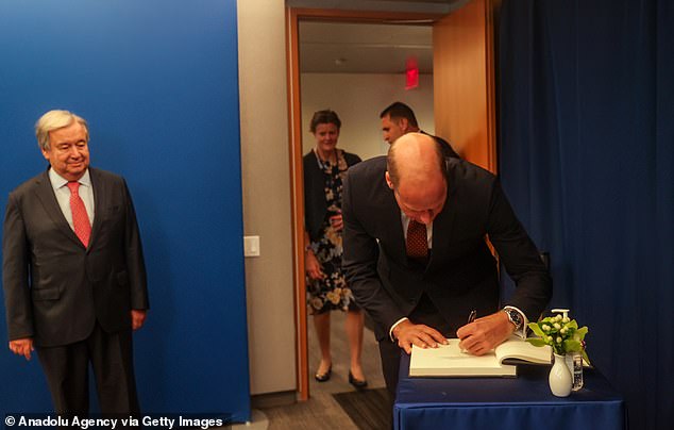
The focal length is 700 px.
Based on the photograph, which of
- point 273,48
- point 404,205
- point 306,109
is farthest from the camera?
point 306,109

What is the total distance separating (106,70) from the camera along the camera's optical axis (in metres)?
3.28

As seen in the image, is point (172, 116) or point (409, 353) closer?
point (409, 353)

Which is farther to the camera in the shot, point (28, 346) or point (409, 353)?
point (28, 346)

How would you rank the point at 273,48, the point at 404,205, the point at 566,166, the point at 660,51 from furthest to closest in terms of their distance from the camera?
the point at 273,48, the point at 566,166, the point at 660,51, the point at 404,205

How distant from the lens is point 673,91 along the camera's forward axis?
2363 mm

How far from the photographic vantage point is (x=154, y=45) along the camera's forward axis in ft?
11.0

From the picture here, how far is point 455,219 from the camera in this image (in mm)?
2148

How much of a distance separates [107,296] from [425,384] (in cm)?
168

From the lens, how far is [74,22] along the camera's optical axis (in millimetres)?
3234

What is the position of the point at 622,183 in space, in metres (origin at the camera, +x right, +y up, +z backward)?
(1.09, 0.12, -2.68)

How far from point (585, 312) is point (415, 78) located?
5.23 metres

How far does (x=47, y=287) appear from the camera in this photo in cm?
287

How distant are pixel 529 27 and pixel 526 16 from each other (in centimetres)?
9

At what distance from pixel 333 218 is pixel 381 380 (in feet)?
3.47

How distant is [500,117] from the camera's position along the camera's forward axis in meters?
3.83

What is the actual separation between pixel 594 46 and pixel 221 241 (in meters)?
1.93

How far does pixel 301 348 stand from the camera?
4.04m

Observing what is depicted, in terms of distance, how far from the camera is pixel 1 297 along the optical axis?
10.4ft

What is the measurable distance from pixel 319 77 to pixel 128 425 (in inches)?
219

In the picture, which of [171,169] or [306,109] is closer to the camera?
[171,169]

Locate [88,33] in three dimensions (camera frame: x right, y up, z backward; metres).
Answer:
(-1.16, 0.85, -3.26)

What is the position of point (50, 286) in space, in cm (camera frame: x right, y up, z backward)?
(-118, -29, -287)
